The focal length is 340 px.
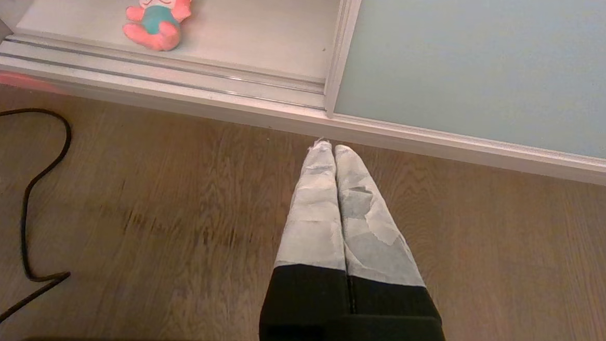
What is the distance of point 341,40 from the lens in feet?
1.770

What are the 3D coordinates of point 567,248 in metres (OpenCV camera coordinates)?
(0.609, 0.179, 0.765)

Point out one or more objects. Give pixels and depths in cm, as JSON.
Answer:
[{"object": "pink toy", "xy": [158, 15], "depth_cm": 73.6}]

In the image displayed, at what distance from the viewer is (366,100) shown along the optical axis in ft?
2.235

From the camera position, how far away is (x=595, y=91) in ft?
1.880

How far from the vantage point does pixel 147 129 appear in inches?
31.50

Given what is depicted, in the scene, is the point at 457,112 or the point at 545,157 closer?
the point at 457,112

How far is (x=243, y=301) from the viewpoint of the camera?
2.197 ft

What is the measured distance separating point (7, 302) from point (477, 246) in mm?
973

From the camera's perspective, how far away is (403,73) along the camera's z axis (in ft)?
1.946

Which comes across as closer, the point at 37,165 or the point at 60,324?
the point at 60,324

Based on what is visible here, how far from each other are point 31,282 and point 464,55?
90.3 cm

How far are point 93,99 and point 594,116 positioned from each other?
109.1cm

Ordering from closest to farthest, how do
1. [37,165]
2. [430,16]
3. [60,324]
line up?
[430,16] < [60,324] < [37,165]

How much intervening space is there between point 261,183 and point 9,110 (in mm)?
628

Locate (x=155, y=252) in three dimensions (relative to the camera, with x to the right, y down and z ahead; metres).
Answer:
(-0.307, 0.170, 0.693)

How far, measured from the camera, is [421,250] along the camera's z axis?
29.00 inches

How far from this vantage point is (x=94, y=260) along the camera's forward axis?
678 mm
